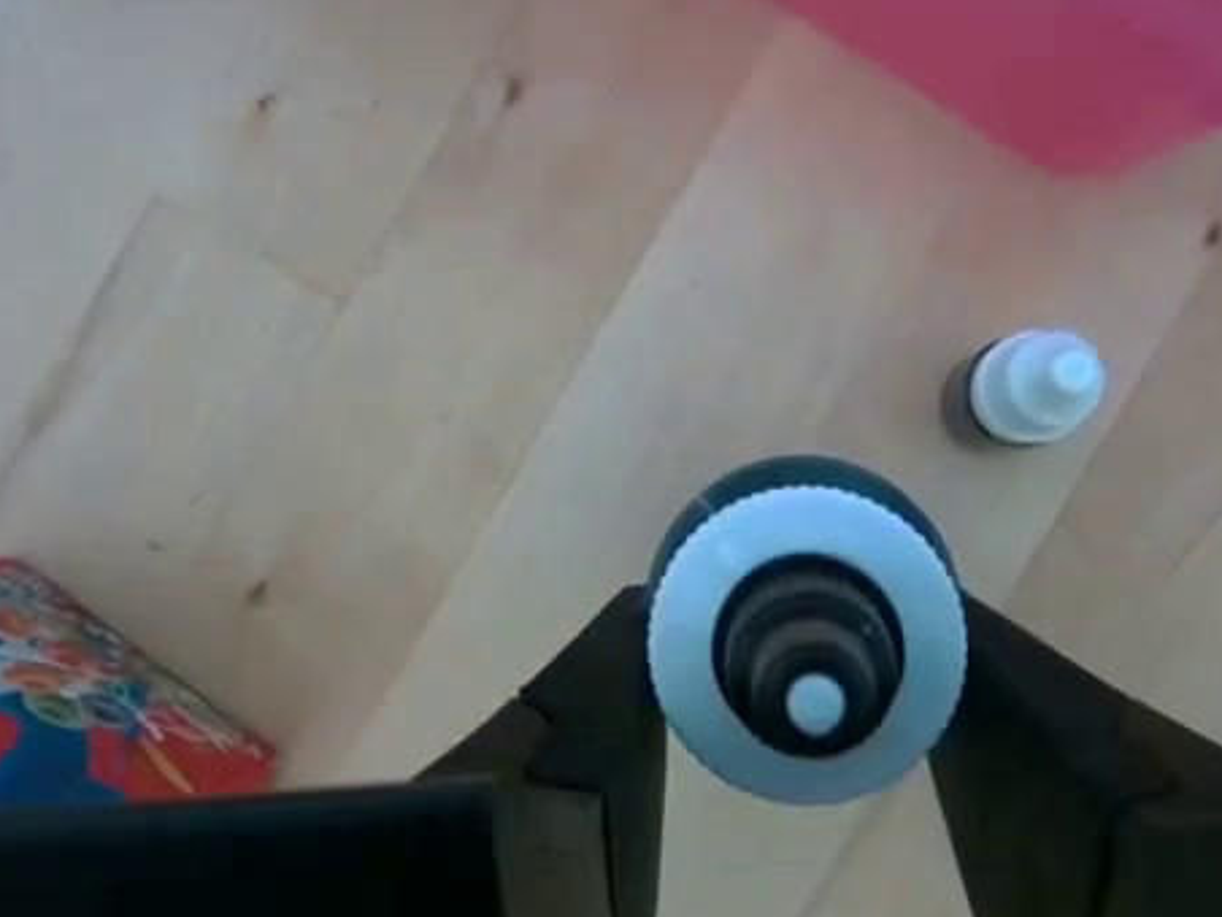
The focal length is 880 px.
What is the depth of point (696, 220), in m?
0.171
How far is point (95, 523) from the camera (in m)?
0.175
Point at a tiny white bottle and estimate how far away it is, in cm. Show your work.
Pixel: (1028, 390)
Edges: (969, 388), (1104, 388)
Size in pixels = 1104 - 969 = 135 px
Physical size ≈ 2.0 cm
Depth = focal length × physical size / size in pixels = 880 × 2.0 / 135 = 13.0 cm
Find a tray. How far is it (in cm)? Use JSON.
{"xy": [1115, 50], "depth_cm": 11.6}
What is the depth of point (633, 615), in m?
0.094
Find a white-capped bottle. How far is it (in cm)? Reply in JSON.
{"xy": [807, 628], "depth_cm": 7.0}
